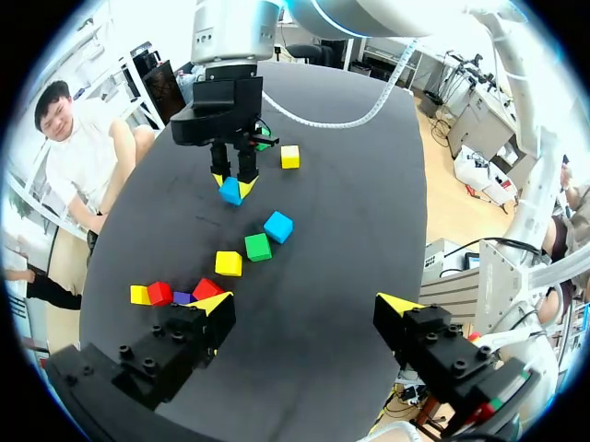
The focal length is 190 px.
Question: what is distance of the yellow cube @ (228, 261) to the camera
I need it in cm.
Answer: 24.5 centimeters

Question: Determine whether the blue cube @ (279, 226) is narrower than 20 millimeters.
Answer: no

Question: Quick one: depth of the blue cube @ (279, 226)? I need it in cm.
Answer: 26.7 centimeters

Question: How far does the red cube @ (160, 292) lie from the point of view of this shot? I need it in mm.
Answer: 220 millimeters

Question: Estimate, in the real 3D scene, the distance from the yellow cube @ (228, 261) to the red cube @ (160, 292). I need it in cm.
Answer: 12.5 centimeters

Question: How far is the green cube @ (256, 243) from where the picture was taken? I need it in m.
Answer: 0.257 meters

